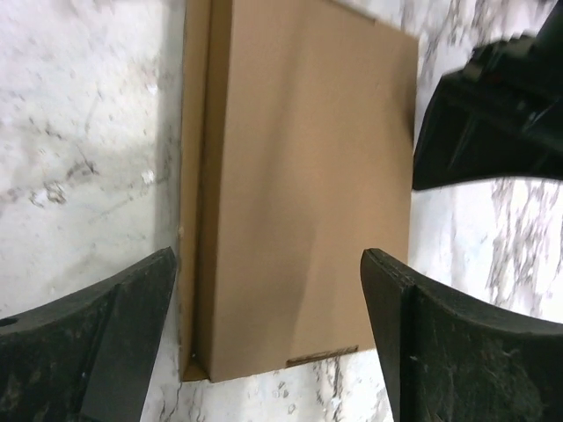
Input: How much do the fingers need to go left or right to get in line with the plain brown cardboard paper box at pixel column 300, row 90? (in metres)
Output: 0.017 metres to the right.
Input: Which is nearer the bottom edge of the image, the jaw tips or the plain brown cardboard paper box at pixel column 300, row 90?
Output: The jaw tips.
